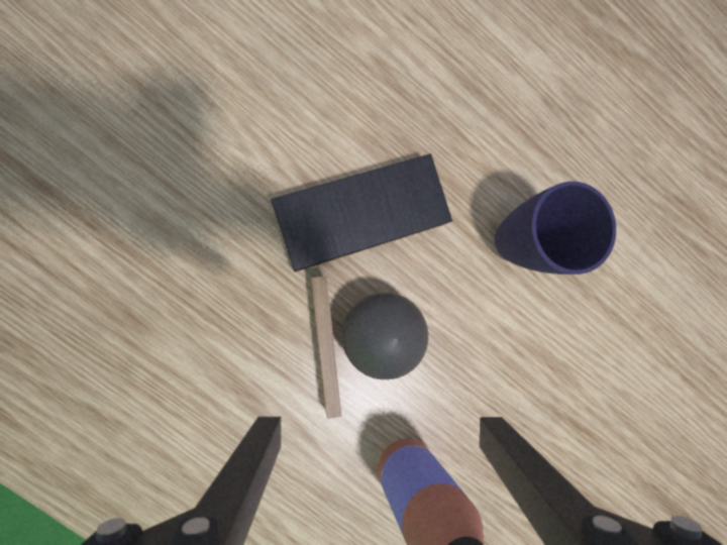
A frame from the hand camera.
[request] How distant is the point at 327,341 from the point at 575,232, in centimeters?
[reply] 21.9 cm
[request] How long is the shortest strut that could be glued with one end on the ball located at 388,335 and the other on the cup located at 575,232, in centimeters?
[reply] 8.8 cm
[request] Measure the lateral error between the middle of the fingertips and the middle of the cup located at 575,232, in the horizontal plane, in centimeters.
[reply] 19.2 cm
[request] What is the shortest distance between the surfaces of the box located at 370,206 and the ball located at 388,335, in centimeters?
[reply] 3.6 cm
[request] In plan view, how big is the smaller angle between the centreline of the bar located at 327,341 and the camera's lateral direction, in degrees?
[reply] 83 deg
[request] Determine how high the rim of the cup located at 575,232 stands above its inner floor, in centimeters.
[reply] 7.8 cm
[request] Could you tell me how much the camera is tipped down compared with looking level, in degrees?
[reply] 80 deg
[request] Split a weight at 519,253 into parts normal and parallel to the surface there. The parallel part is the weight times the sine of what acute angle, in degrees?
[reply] 83 deg
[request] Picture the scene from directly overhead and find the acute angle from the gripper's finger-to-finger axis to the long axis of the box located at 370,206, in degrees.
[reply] 19 deg
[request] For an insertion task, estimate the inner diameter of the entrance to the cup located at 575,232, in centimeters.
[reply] 6.1 cm
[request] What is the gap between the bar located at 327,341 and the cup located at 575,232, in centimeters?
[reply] 14.7 cm
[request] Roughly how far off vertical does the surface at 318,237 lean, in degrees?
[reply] 90 deg
